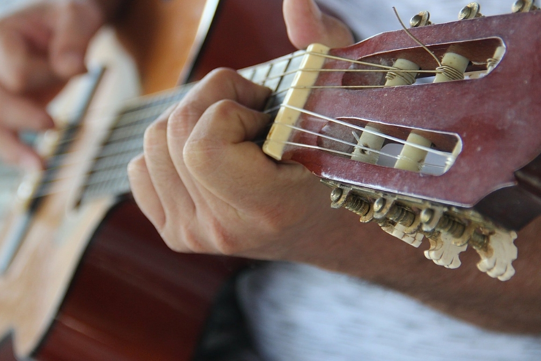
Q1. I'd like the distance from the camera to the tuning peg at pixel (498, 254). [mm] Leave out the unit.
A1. 341

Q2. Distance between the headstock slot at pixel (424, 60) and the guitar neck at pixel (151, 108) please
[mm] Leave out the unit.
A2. 238

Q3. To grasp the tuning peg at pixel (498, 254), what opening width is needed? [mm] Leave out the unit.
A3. 17

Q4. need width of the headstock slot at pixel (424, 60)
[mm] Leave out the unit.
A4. 17

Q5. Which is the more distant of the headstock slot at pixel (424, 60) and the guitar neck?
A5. guitar neck

